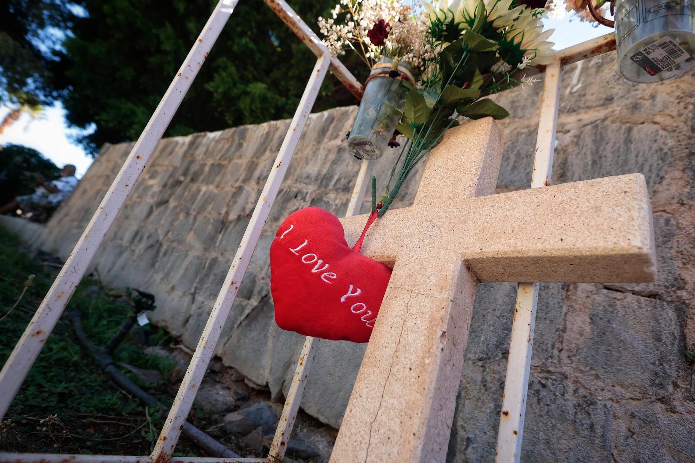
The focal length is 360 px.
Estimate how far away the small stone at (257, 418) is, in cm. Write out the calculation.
Edges: (238, 413), (276, 413)
Physical span ≈ 14.2 cm
Span in pixels = 276 - 238 = 38 px
Distance = focal length × physical span / span in pixels = 360 × 14.2 / 38 = 134.5 cm
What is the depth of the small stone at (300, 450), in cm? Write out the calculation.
Edges: (287, 446), (319, 454)
Physical span ≈ 10.9 cm
Span in pixels = √((319 - 287)² + (454 - 446)²) = 33 px
Distance = focal length × physical span / span in pixels = 360 × 10.9 / 33 = 118.9 cm
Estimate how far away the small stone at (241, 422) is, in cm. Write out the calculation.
Edges: (224, 425), (255, 425)
Physical span ≈ 10.9 cm
Span in pixels = 255 - 224 = 31 px
Distance = focal length × physical span / span in pixels = 360 × 10.9 / 31 = 126.6 cm
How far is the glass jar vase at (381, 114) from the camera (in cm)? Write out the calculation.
Edges: (399, 61), (360, 158)
Physical span ≈ 26.4 cm
Span in pixels = √((399 - 360)² + (158 - 61)²) = 105 px
Distance = focal length × physical span / span in pixels = 360 × 26.4 / 105 = 90.5 cm
